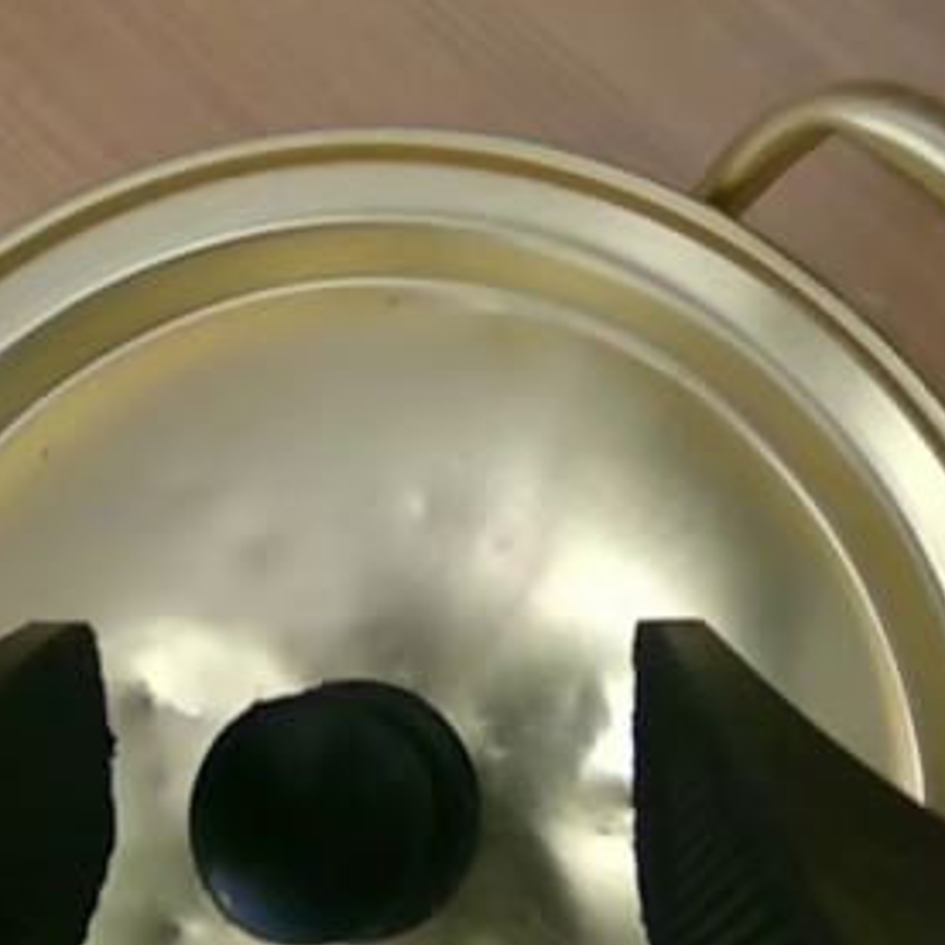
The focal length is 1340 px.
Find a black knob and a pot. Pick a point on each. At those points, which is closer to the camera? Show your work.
Black knob: at (333, 809), depth ≈ 12.8 cm
Pot: at (419, 446), depth ≈ 16.6 cm
Depths: 12.8 < 16.6
Closer to the camera: black knob
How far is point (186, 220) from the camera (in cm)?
17.3
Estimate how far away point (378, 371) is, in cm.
17.0
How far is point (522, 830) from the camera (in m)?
0.150
